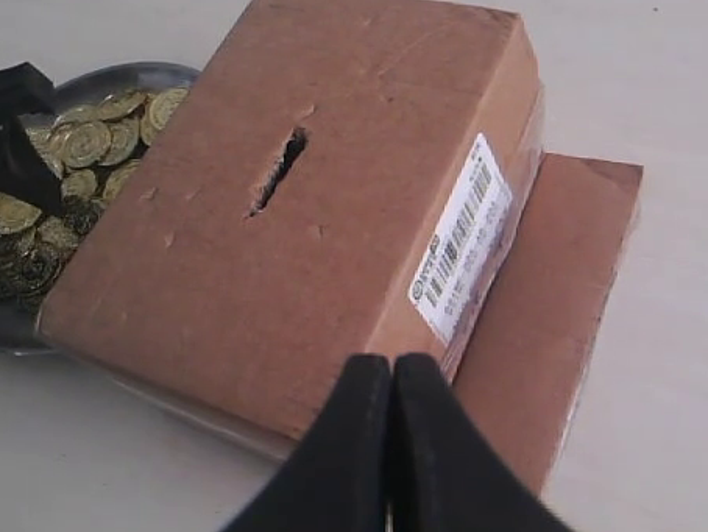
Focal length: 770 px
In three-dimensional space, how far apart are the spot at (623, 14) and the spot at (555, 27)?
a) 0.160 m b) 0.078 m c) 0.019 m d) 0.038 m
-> d
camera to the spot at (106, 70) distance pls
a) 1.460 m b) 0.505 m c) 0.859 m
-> b
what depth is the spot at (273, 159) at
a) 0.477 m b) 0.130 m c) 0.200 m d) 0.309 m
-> d
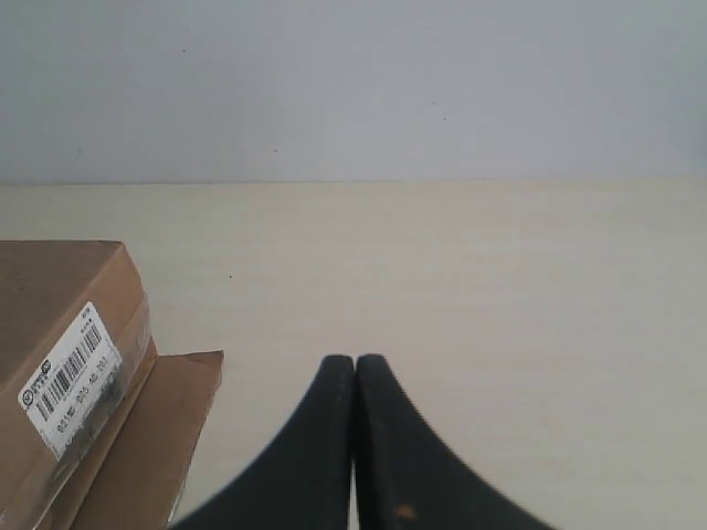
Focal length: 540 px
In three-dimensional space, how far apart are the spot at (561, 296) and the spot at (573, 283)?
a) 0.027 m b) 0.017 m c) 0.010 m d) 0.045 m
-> a
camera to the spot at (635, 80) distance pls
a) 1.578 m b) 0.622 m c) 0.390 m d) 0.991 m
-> b
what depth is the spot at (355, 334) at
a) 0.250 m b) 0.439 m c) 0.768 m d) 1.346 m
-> b
